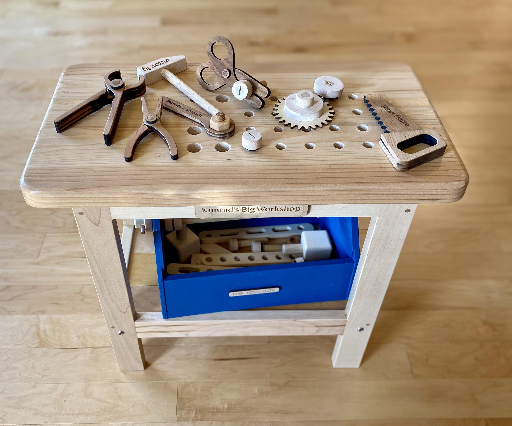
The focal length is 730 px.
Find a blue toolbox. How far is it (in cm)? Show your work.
Position in the image: (258, 277)
Edge pixels: (158, 285), (358, 259)
Span in the image = √((358 - 158)² + (285 - 259)²) = 202 px
Real span ≈ 31.6 cm
Distance = focal length · real span / span in the image = 730 · 31.6 / 202 = 114.2 cm
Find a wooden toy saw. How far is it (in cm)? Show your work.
Position in the image: (403, 135)
Edge pixels: (364, 98), (429, 160)
Span in the image = √((429 - 364)² + (160 - 98)²) = 90 px
Real span ≈ 12.5 cm
Distance = focal length · real span / span in the image = 730 · 12.5 / 90 = 101.4 cm
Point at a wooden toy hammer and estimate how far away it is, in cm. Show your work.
Position in the image: (169, 75)
Edge pixels: (151, 62), (230, 126)
Span in the image = √((230 - 151)² + (126 - 62)²) = 102 px
Real span ≈ 15.3 cm
Distance = focal length · real span / span in the image = 730 · 15.3 / 102 = 109.5 cm
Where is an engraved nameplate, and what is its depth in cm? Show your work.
Position in the image: (251, 211)
Edge pixels: (196, 212), (306, 210)
Span in the image = √((306 - 196)² + (212 - 210)²) = 110 px
Real span ≈ 15.1 cm
Distance = focal length · real span / span in the image = 730 · 15.1 / 110 = 100.2 cm
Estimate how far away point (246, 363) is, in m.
1.290
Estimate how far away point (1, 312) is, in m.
1.351
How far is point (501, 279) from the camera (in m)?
1.468
